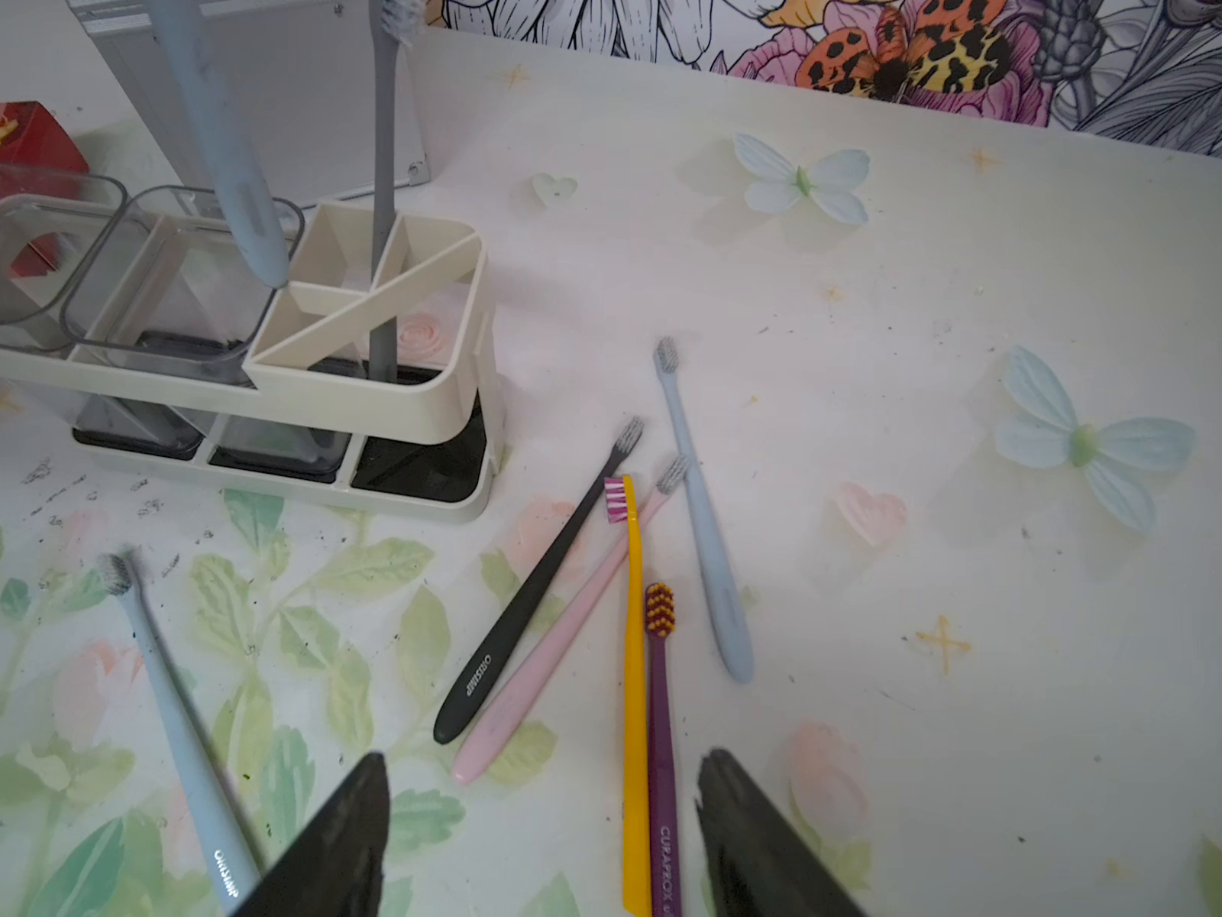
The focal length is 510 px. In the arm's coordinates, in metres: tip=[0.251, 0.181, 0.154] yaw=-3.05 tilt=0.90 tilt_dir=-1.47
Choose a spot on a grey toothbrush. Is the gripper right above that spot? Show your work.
Grey toothbrush: at (383, 200)
Spot straight below the gripper: (547, 752)
Gap right in the image: about -0.064 m
Gap up in the image: about 0.177 m
Image right, in the arm's axes = (cos(yaw), sin(yaw)) = (cos(-3.05), sin(-3.05)) = (-0.996, -0.091)
Image up, in the arm's axes = (-sin(yaw), cos(yaw)) = (0.091, -0.996)
Move = gap right * image right + gap up * image up = -0.064 * (-0.996, -0.091) + 0.177 * (0.091, -0.996) = (0.080, -0.170) m
Target = tip + move = (0.251, 0.181) + (0.080, -0.170) = (0.331, 0.011) m
Distance to move = sqrt(0.080^2 + (-0.170)^2) = 0.188 m
Lined up (within 0.02 m)? 0.188 >= 0.02, so no
